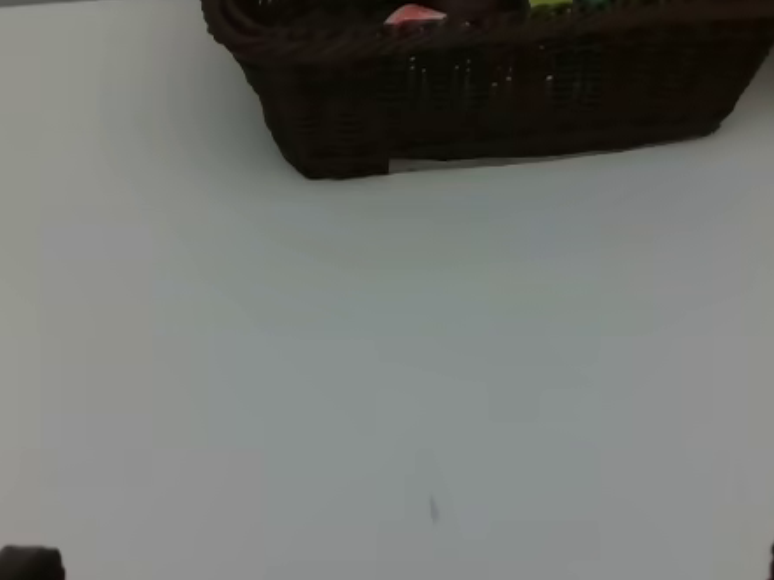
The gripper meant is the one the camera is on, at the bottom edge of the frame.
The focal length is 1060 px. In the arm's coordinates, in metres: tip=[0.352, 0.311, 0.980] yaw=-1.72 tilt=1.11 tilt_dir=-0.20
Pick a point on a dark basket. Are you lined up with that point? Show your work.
Dark basket: pixel (517, 83)
Spot straight below the gripper: below the image
Offset right in the image ~ 0.080 m
Offset up in the image ~ 0.355 m
Image right, in the arm's axes = (cos(yaw), sin(yaw)) = (cos(-1.72), sin(-1.72)) = (-0.149, -0.989)
Image up, in the arm's axes = (-sin(yaw), cos(yaw)) = (0.989, -0.149)
Move = offset right * image right + offset up * image up = 0.080 * (-0.149, -0.989) + 0.355 * (0.989, -0.149) = (0.339, -0.132) m
Target = tip + move = (0.352, 0.311) + (0.339, -0.132) = (0.691, 0.179) m
Distance to move = sqrt(0.339**2 + (-0.132)**2) = 0.364 m
Lined up (within 0.02 m)? 0.364 >= 0.02, so no
